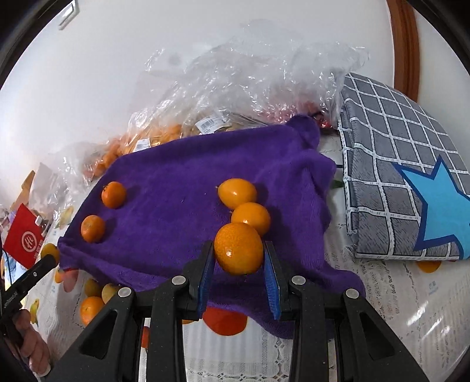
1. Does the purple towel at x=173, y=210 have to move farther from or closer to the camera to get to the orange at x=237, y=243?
Closer.
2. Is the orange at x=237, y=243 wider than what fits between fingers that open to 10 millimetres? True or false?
True.
